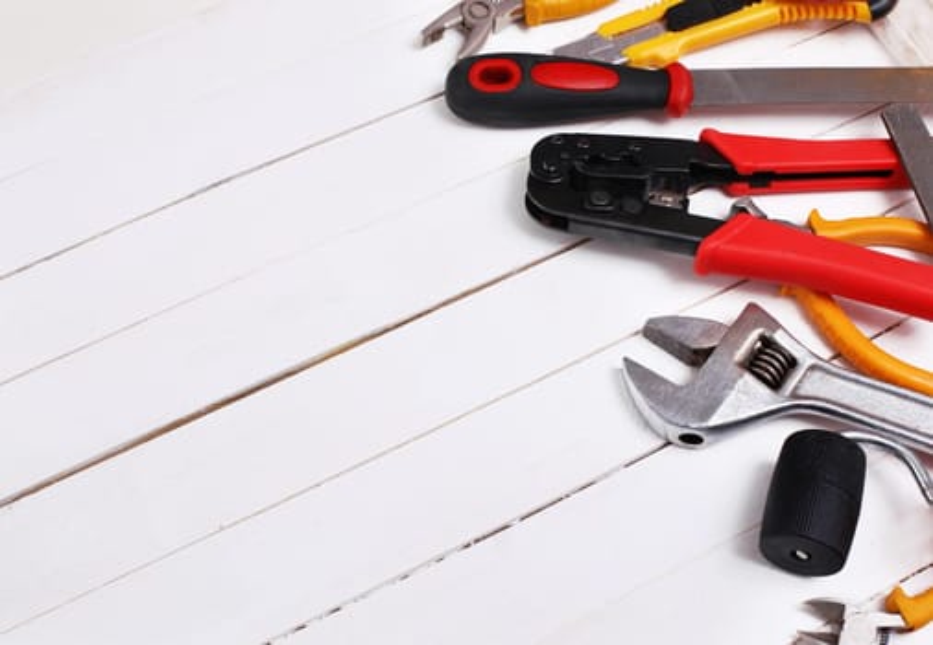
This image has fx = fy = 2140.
> Find the depth of the pliers jaw near <624, 188>.
95.0 centimeters
> Now find how far the surface at <786, 317> is from the metal wrench head near <720, 375>.
5.4 centimeters
> So how far is the black rubber grip near <557, 89> from the surface at <259, 511>?
24.0 centimeters
> The black rubber grip near <557, 89> is how far from the camera?
98.2 centimeters
> Depth reading at the surface at <786, 317>?
94.7 centimeters
> How far does the camera sit from the metal wrench head near <720, 375>?
91.2 centimeters
> Determine the distance from the red grip near <810, 163> to the pliers jaw near <624, 188>.
8.6 centimeters
> Quick check: how far is the surface at <806, 246> from the surface at <563, 522>?
16.0 centimeters
